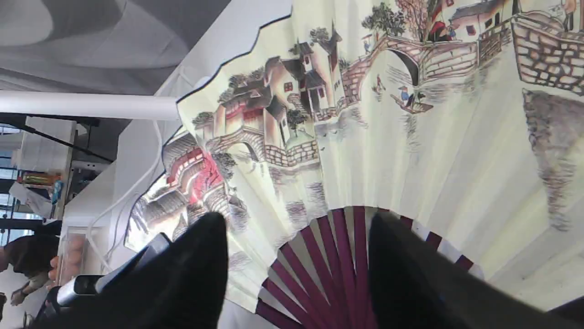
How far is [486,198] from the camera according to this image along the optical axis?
20.9 cm

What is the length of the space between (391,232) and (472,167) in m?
0.13

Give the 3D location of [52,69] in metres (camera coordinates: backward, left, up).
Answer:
(-1.884, 1.097, 0.302)

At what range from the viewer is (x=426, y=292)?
75 mm

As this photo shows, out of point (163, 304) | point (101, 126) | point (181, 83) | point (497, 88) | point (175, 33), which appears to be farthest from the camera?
point (101, 126)

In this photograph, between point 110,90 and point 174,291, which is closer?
point 174,291

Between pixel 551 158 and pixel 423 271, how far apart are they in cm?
14.6

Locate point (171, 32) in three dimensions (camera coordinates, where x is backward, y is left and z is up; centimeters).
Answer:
(-169.4, 50.6, 42.2)

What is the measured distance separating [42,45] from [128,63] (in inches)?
13.12

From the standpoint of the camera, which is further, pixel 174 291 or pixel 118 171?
pixel 118 171

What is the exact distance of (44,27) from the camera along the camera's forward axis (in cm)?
162.6

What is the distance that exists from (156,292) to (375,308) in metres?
0.06

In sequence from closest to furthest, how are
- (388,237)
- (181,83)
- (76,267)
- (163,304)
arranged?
(163,304) < (388,237) < (181,83) < (76,267)

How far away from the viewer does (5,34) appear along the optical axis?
5.409 ft

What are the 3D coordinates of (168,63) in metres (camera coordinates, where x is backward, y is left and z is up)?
(-1.886, 0.579, 0.331)

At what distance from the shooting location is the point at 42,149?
77.19 inches

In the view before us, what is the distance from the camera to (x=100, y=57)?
1821 millimetres

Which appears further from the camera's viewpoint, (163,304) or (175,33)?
(175,33)

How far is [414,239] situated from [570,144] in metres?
0.15

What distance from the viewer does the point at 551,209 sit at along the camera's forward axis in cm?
20.0

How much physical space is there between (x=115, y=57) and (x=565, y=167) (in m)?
1.91

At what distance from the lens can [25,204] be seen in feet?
6.86

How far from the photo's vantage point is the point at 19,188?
2053 millimetres
